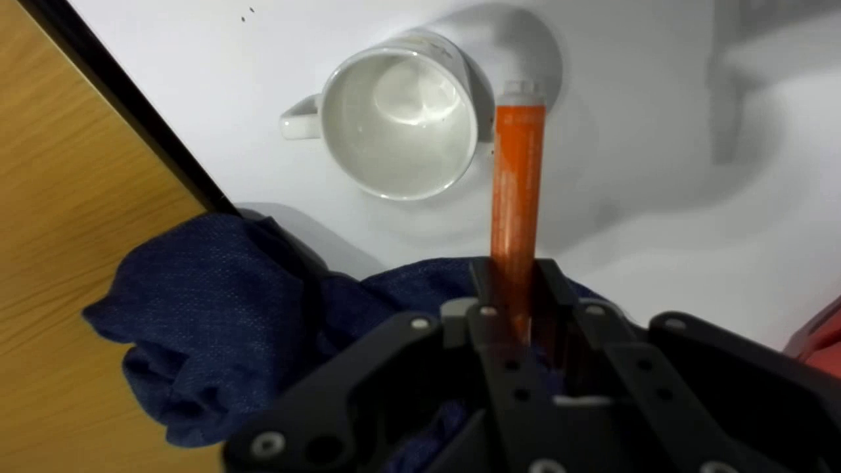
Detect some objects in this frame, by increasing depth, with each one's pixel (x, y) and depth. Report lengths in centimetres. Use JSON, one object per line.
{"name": "white mug", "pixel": [398, 116], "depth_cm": 35.5}
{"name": "dark blue cloth", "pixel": [220, 315], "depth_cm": 38.5}

